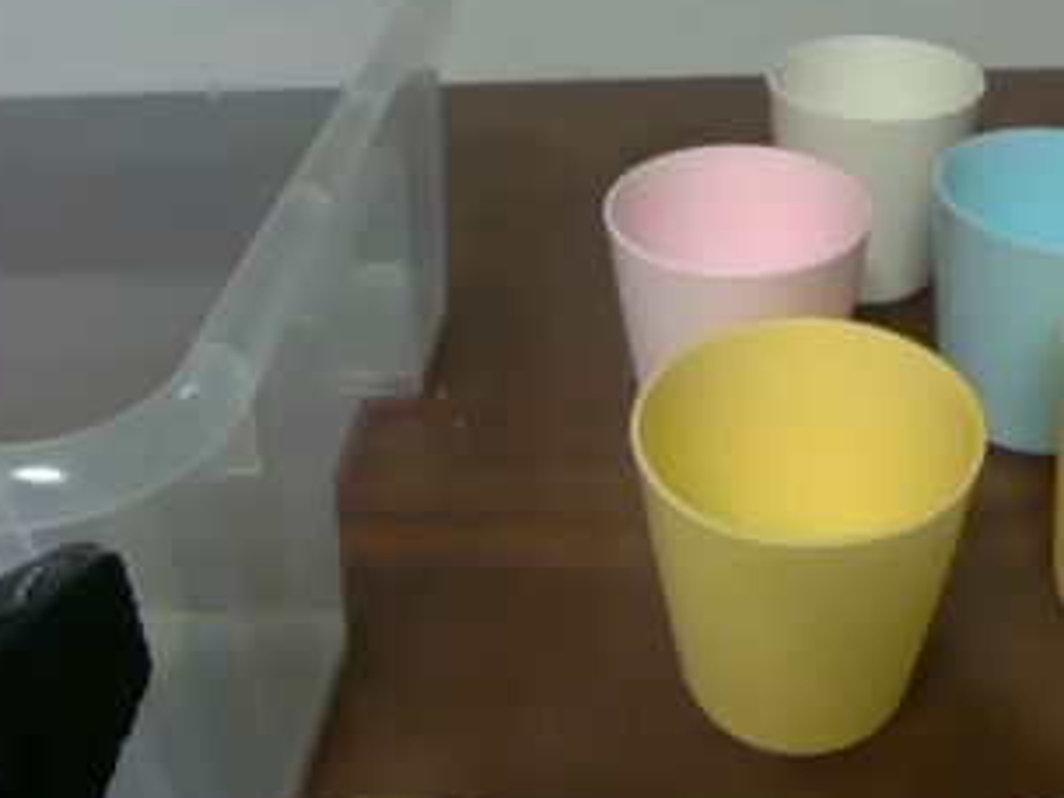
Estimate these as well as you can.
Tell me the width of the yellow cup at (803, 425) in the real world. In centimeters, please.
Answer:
The breadth of the yellow cup at (803, 425) is about 6.3 cm.
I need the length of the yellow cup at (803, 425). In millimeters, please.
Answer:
Taking its longest dimension, the yellow cup at (803, 425) measures about 100 mm.
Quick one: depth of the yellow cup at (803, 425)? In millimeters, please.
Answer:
Along the camera's viewing axis, the yellow cup at (803, 425) is 283 mm out.
